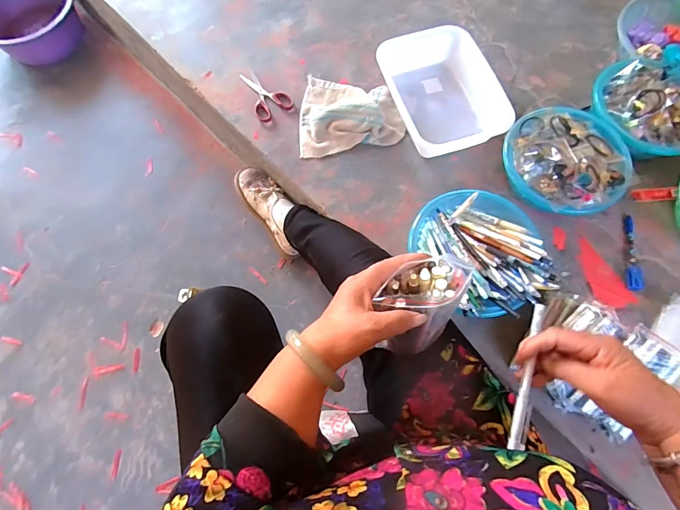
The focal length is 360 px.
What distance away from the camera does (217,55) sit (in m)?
0.854

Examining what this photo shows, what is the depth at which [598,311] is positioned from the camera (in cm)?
56.6

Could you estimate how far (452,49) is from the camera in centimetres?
79.0

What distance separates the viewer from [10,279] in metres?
0.840

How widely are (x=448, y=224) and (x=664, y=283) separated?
0.424m

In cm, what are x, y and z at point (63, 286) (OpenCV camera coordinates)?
(-64.5, 7.4, 84.0)

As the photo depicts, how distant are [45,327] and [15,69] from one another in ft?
2.597

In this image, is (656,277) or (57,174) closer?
(656,277)

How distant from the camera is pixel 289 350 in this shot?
1.093ft

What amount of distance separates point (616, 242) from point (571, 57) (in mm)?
474

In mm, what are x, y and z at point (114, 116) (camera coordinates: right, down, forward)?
(-634, -389, 1010)

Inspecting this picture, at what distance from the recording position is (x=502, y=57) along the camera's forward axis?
2.791ft

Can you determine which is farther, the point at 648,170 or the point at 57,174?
the point at 57,174

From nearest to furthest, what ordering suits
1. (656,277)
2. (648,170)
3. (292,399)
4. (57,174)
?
(292,399) < (656,277) < (648,170) < (57,174)

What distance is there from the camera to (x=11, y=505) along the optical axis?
0.710 meters

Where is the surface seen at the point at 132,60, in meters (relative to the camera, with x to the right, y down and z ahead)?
(-0.615, -0.579, 1.069)

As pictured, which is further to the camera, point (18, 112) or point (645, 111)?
point (18, 112)

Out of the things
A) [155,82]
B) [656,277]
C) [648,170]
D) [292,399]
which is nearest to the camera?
[292,399]

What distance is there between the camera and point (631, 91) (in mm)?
721

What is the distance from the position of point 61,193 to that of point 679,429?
120.6 centimetres

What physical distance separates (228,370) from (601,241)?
71.4cm

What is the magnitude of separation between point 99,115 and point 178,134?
23.9cm

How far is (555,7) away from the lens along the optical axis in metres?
0.915
